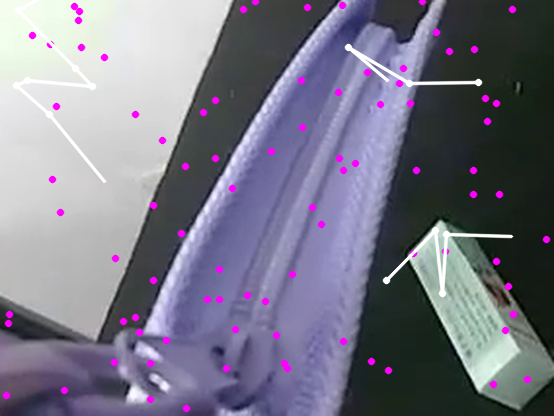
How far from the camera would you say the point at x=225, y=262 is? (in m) 0.139
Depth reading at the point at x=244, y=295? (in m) 0.135
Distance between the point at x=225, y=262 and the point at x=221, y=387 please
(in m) 0.026
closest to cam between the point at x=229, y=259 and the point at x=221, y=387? point at x=221, y=387
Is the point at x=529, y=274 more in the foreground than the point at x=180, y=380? nope
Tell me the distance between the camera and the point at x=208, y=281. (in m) 0.136
